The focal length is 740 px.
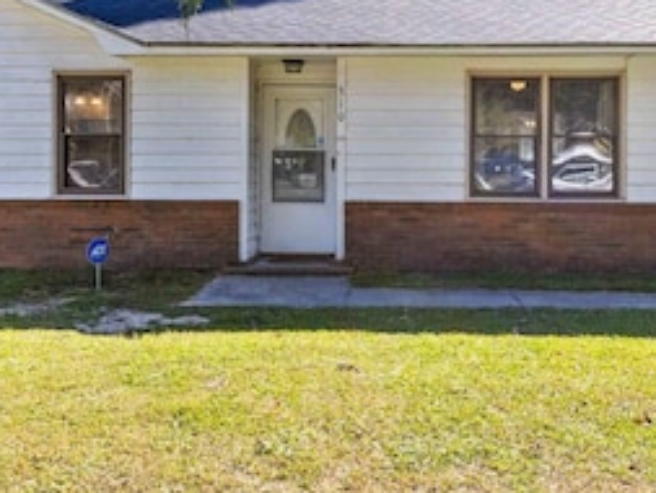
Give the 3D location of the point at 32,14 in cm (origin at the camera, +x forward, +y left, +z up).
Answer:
(892, 360, 285)

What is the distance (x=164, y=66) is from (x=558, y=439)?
6.64 m

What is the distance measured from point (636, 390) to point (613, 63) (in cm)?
514

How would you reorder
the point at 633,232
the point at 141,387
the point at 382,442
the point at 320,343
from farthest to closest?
the point at 633,232 → the point at 320,343 → the point at 141,387 → the point at 382,442

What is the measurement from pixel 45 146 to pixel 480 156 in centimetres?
535

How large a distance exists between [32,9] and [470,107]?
5.45 metres

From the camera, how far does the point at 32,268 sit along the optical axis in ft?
30.5

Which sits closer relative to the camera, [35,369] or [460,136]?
[35,369]

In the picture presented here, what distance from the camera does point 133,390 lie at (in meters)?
4.90

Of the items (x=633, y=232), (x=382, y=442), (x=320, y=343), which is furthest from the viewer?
(x=633, y=232)

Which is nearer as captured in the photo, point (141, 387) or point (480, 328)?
point (141, 387)

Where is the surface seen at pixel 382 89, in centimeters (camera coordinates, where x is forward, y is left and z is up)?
(891, -68, 194)

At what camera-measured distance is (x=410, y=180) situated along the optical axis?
904cm

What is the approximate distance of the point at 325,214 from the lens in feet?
31.6

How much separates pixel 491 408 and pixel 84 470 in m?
2.26

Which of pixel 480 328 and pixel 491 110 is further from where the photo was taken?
pixel 491 110

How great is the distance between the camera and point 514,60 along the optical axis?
8.67 metres

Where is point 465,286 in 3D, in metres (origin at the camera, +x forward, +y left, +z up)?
(8.17, -1.52, -0.41)

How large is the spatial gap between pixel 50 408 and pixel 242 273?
4.37 meters

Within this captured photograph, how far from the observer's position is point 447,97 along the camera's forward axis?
29.0ft

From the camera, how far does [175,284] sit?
27.7ft

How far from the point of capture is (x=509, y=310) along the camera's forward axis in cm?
710

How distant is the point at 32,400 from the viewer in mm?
4734
